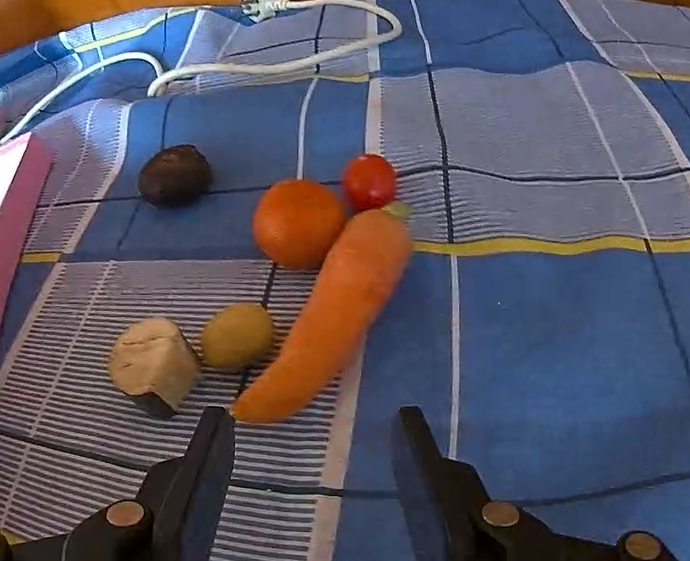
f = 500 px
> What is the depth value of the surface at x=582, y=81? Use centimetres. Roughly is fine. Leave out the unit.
27
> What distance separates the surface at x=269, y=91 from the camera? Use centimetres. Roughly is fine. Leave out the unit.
30
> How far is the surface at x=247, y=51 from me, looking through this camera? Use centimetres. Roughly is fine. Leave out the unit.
35
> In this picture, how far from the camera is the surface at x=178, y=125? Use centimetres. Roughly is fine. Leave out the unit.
30
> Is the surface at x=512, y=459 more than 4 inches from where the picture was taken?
Yes
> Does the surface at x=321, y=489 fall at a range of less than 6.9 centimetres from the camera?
No
